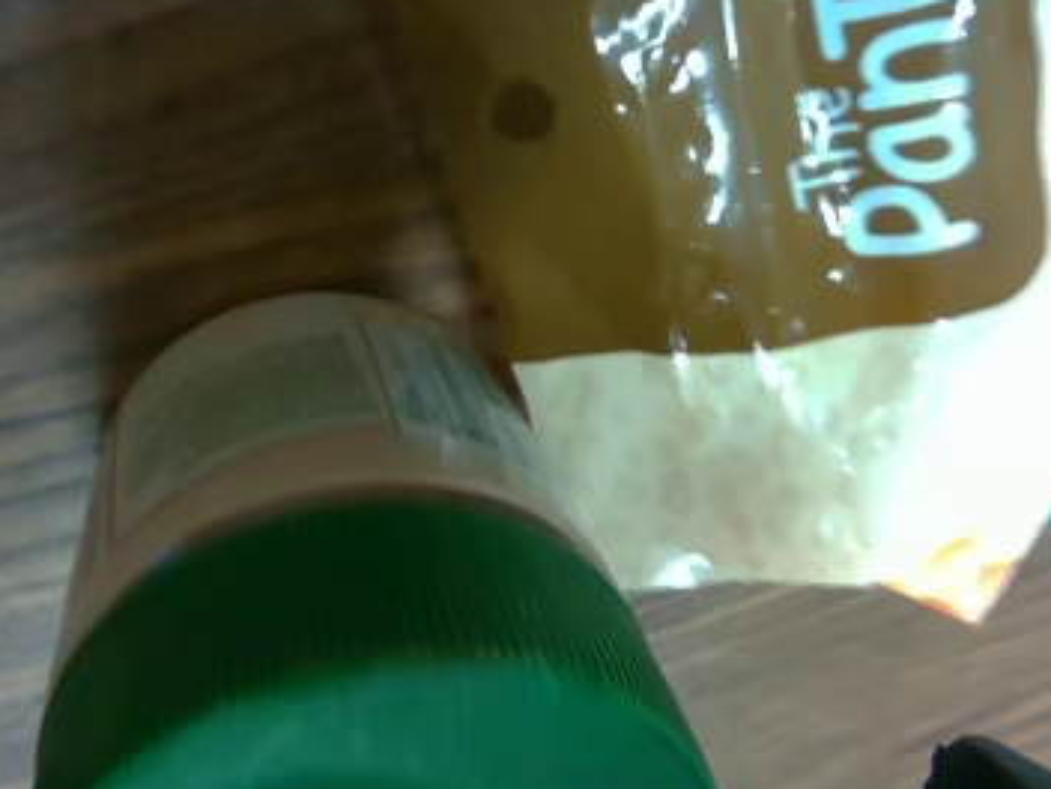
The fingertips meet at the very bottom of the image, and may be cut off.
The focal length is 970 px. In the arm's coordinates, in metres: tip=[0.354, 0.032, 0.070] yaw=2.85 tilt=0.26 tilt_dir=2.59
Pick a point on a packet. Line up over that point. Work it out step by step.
Packet: at (849, 127)
Spot straight below the gripper: (463, 782)
Offset right in the picture ≈ 0.053 m
Offset up in the picture ≈ 0.054 m
Picture right, in the arm's axes = (cos(yaw), sin(yaw)) = (cos(2.85), sin(2.85)) = (-0.958, 0.287)
Picture up, in the arm's axes = (-sin(yaw), cos(yaw)) = (-0.287, -0.958)
Move = offset right · picture right + offset up · picture up = 0.053 · (-0.958, 0.287) + 0.054 · (-0.287, -0.958) = (-0.066, -0.037) m
Target = tip + move = (0.354, 0.032) + (-0.066, -0.037) = (0.288, -0.005) m
Length of the move = √((-0.066)² + (-0.037)²) = 0.076 m
Lined up before moving (within 0.02 m)? 0.076 ≥ 0.02, so no
